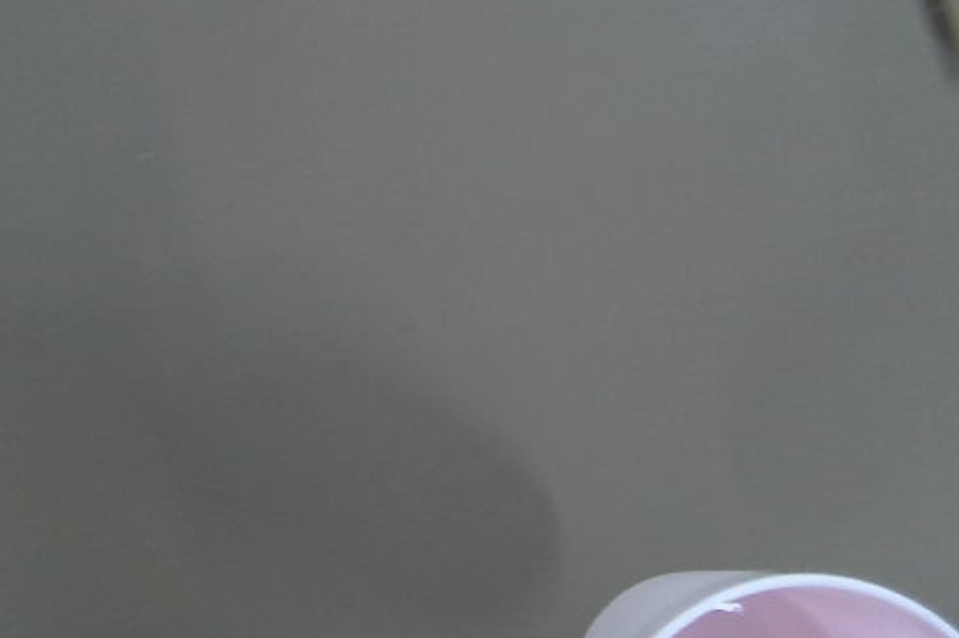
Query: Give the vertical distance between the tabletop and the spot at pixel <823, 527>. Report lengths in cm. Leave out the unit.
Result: 0.0
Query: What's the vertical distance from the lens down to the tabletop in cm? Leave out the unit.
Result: 30.4
